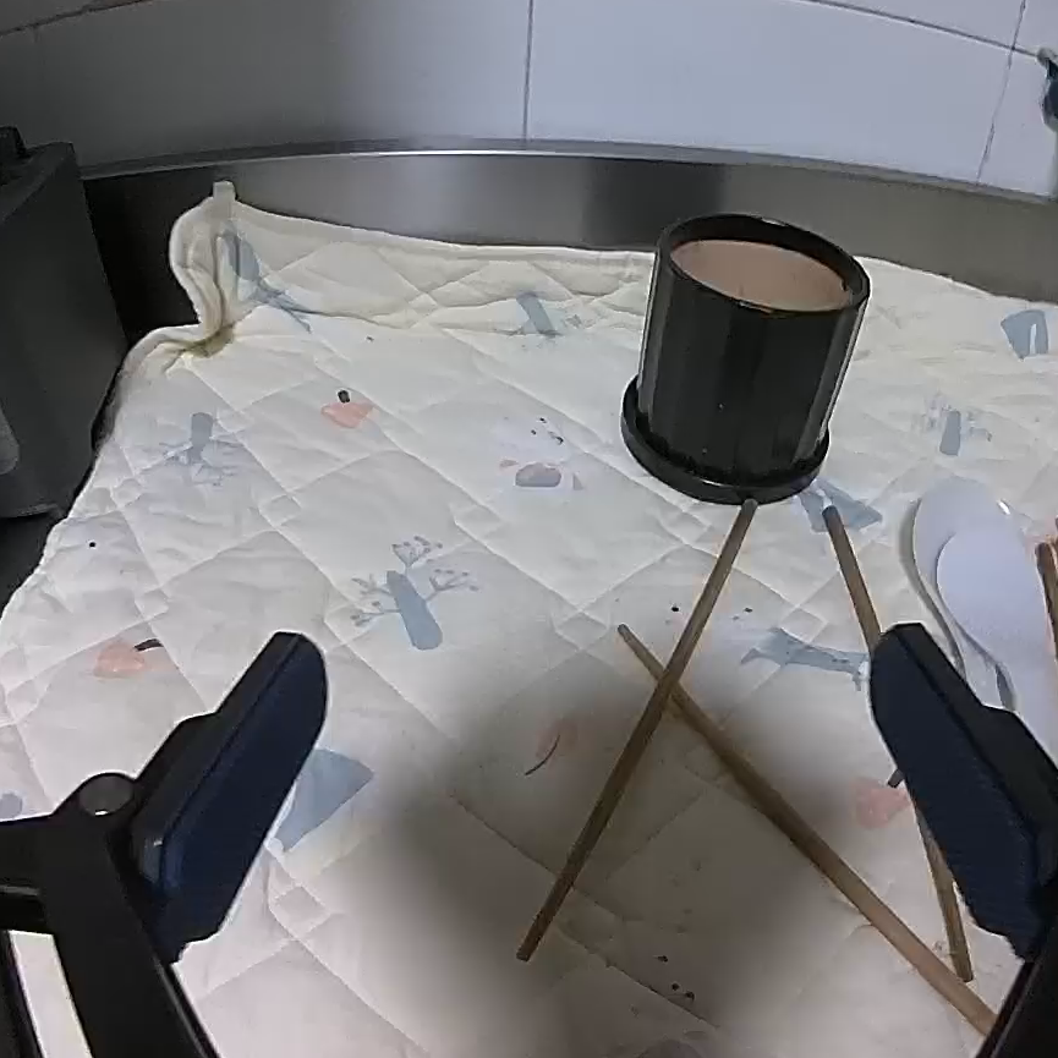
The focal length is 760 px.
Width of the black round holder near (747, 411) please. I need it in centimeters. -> approx. 9.5 centimeters
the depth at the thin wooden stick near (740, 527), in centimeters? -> approx. 35.4 centimeters
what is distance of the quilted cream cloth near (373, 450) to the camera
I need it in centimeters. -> approx. 37.4 centimeters
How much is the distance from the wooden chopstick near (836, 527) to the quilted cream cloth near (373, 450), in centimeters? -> approx. 23.6 centimeters
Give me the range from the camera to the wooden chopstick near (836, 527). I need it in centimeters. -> approx. 35.9 centimeters
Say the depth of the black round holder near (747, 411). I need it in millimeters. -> approx. 339 millimeters
